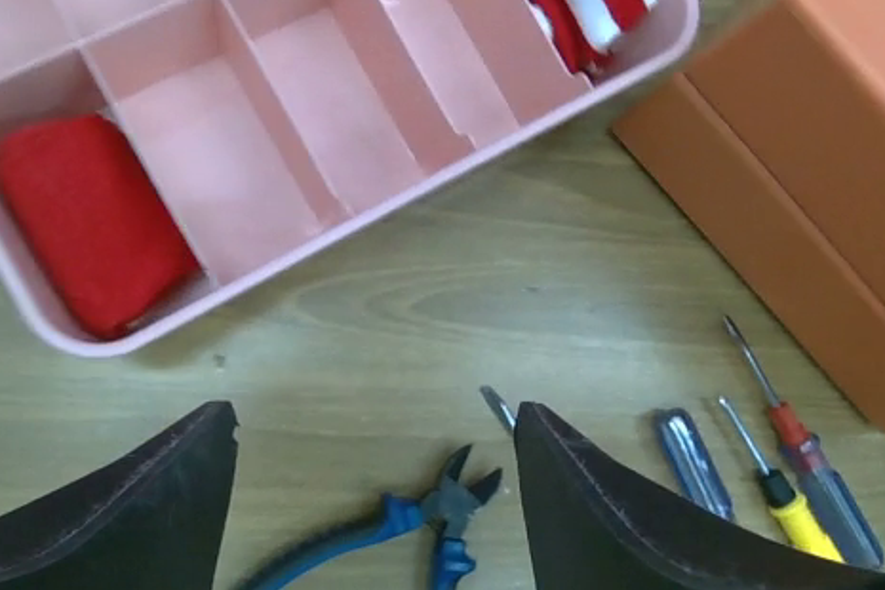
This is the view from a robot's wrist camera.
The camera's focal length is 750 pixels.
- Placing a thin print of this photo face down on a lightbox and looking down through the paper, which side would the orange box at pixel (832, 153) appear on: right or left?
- Left
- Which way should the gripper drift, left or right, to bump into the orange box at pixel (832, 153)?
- Right
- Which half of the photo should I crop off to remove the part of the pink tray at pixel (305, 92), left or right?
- Left
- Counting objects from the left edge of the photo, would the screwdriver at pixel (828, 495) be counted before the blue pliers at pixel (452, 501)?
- No
